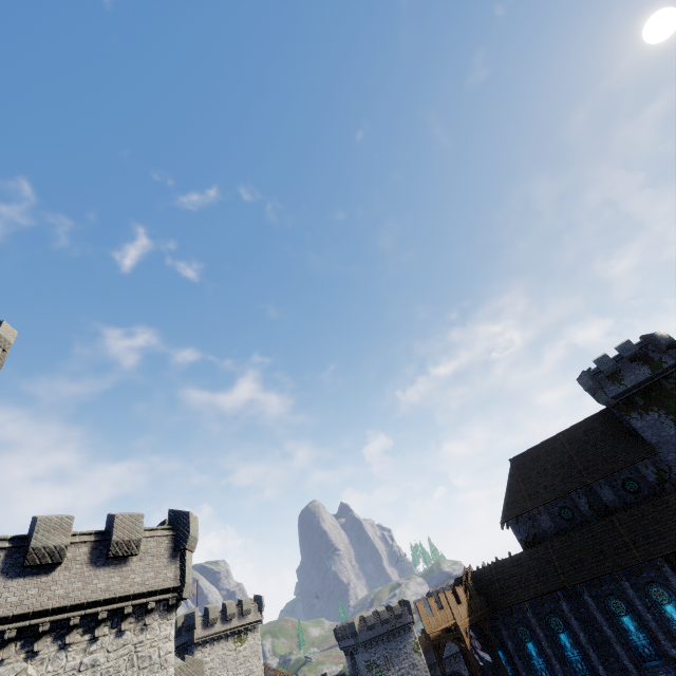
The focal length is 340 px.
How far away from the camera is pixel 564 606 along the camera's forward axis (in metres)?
27.6

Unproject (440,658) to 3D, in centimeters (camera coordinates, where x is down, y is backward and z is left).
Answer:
(2543, -2681, -817)

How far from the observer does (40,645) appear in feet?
42.7

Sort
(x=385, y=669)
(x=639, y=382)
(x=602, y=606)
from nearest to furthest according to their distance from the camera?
1. (x=602, y=606)
2. (x=639, y=382)
3. (x=385, y=669)

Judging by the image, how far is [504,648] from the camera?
29766mm

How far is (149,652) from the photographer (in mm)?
15055

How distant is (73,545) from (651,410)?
42.6m

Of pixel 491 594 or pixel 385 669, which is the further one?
pixel 385 669

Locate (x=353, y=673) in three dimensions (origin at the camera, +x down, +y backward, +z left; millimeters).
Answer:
(54508, -54938, -2489)

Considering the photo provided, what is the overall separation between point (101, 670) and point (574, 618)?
32.6 meters

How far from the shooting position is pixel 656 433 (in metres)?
29.4

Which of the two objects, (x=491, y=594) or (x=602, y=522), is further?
(x=491, y=594)

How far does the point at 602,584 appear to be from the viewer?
2675 cm

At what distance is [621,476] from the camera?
98.7ft

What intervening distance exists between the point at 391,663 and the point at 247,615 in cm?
2408

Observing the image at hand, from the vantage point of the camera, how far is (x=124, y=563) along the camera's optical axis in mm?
16078

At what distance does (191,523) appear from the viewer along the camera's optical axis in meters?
18.8

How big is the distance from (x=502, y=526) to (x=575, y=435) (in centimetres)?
1210

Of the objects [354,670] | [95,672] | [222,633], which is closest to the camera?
[95,672]

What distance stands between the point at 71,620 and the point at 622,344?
4343 cm

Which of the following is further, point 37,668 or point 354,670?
point 354,670

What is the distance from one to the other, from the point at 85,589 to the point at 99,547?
1641mm

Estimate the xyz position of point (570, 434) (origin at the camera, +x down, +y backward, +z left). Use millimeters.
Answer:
(10204, -35688, -24591)
